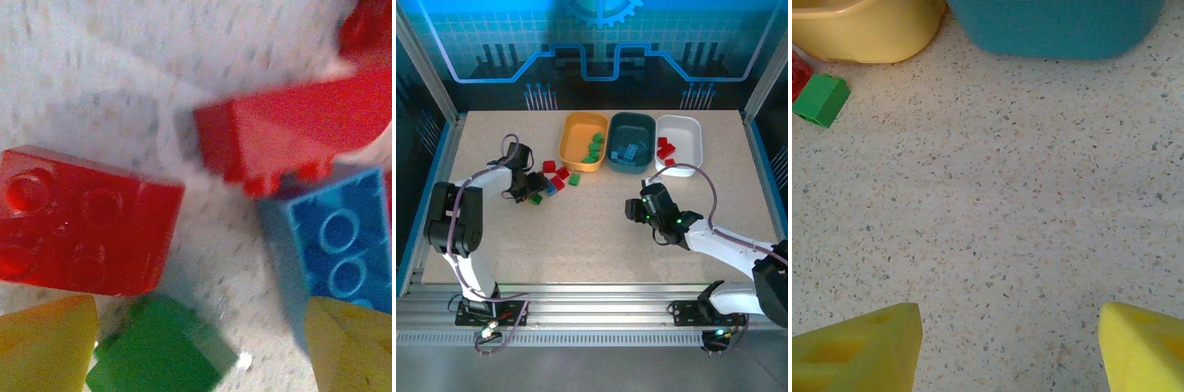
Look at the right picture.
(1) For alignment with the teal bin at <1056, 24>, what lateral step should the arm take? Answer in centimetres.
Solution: Right by 2.9 cm.
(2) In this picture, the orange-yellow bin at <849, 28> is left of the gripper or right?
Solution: Left.
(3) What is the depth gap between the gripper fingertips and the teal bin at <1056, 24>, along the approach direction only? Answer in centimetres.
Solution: 14.8 cm.
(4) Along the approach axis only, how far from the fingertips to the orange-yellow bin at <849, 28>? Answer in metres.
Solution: 0.183 m.
